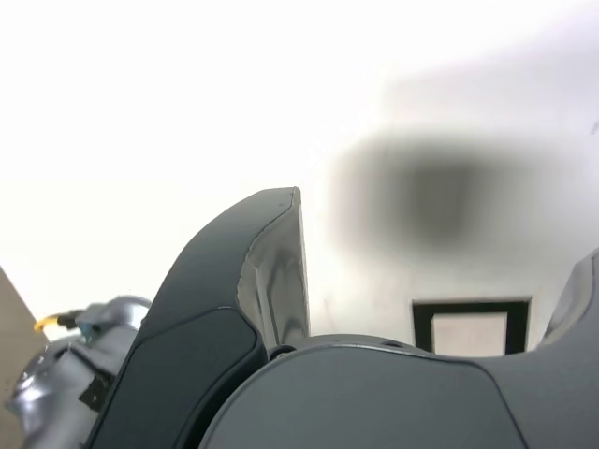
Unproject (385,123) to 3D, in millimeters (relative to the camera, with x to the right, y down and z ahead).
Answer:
(64, -73, 264)

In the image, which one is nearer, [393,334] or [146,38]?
[146,38]

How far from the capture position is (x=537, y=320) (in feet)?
1.027

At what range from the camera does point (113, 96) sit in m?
0.300

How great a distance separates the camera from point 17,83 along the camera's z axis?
31.3 cm

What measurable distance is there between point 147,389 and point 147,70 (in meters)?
0.282

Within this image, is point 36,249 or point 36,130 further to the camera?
point 36,249

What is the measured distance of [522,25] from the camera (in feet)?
0.722

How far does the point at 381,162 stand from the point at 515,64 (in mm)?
104

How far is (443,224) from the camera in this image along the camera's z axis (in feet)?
0.954

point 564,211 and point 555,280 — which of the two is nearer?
point 564,211

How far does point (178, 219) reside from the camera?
1.131ft

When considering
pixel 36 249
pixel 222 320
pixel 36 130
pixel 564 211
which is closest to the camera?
pixel 222 320

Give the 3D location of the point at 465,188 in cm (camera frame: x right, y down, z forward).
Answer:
(12.7, -2.8, 27.4)

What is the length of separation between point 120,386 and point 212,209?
10.83 inches

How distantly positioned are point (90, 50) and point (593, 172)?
0.383 metres

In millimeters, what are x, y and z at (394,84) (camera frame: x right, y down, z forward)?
(67, -97, 251)

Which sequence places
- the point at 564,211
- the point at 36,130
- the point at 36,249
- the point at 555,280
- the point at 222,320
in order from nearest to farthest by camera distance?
the point at 222,320, the point at 564,211, the point at 555,280, the point at 36,130, the point at 36,249

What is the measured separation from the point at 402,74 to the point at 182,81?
165 mm

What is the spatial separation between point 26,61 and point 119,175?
115 mm

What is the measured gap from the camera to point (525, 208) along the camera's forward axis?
270 mm

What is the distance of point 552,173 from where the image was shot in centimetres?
25.5

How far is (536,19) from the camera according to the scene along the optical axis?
217 millimetres
